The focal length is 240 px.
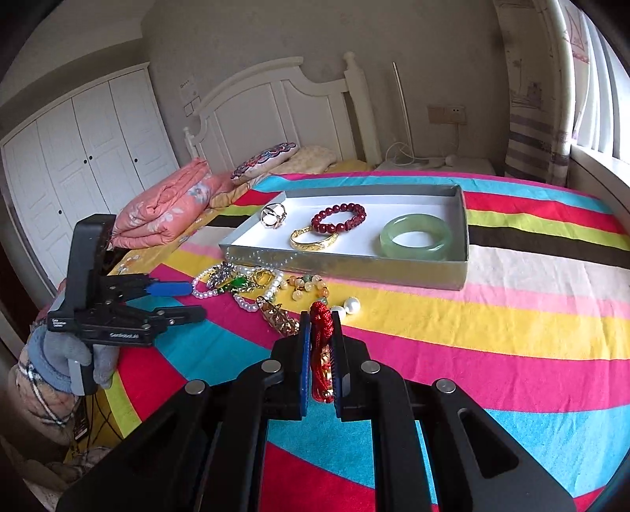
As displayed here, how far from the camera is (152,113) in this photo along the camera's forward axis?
5.186 feet

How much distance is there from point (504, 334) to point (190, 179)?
4.449ft

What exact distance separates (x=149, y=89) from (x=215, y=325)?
2594mm

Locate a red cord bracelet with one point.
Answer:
[319,339]

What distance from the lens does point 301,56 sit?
0.900 metres

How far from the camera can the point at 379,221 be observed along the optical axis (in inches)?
11.67

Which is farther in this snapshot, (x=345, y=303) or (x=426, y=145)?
(x=426, y=145)

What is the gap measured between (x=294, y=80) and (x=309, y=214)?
1043mm

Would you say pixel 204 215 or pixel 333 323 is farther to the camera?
pixel 204 215

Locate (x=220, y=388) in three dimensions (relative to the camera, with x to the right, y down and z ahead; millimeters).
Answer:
(-31, 41, 66)

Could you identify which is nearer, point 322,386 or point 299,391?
point 299,391

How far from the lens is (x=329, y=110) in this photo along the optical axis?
1.013m

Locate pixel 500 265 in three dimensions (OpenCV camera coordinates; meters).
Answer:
(0.175, 0.005, 0.183)

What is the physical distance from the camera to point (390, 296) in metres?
0.198

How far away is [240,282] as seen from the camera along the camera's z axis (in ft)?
0.844

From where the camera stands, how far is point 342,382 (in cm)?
6.7

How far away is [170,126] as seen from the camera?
169.8cm

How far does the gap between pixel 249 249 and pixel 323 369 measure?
0.617ft
